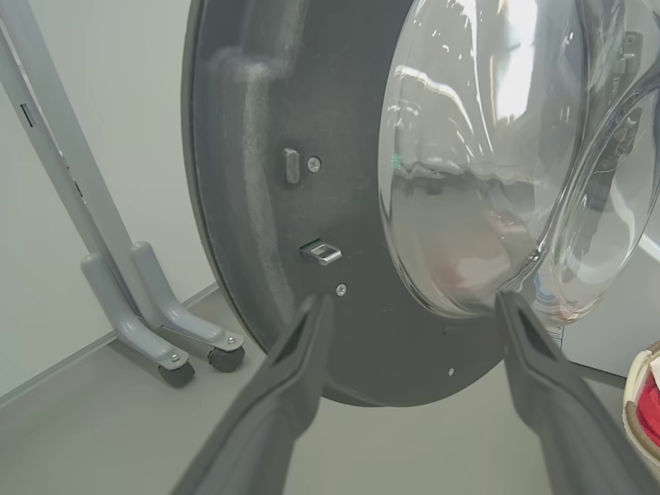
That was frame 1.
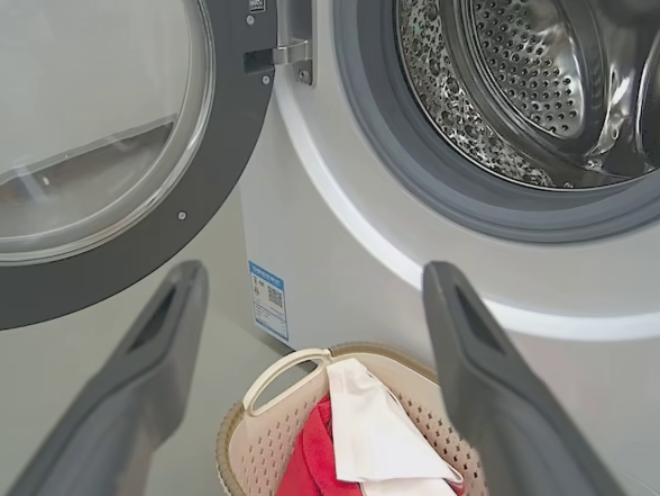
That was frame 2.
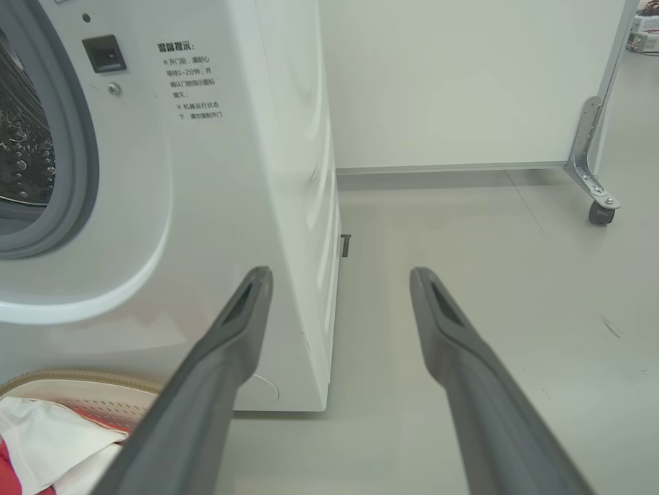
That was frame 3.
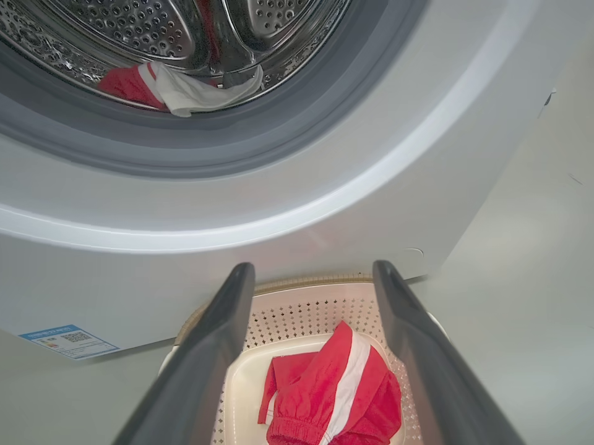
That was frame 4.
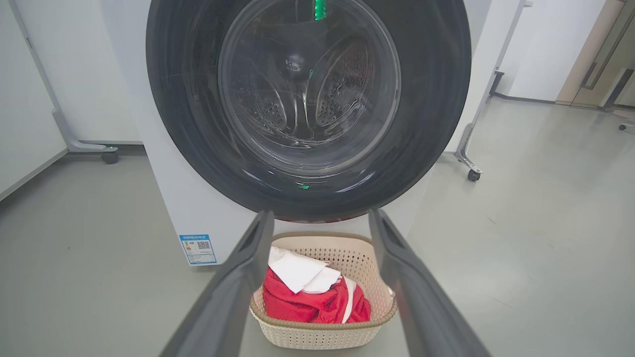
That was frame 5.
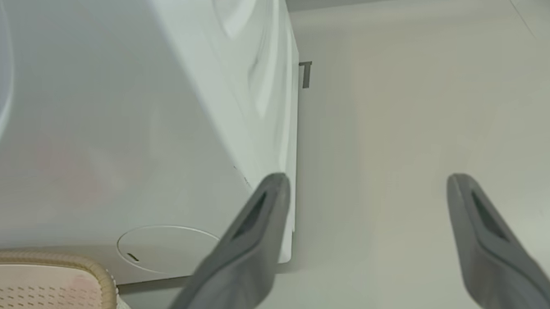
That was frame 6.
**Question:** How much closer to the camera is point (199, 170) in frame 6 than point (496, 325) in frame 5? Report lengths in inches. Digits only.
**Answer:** 8.6

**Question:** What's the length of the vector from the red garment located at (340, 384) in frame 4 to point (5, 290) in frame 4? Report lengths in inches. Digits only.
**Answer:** 13.8

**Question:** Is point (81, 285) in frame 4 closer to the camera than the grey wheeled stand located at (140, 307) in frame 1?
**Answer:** Yes.

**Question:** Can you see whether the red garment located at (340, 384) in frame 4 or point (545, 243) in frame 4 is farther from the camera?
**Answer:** point (545, 243) in frame 4

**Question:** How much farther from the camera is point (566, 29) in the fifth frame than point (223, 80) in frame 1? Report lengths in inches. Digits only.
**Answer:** 85.0

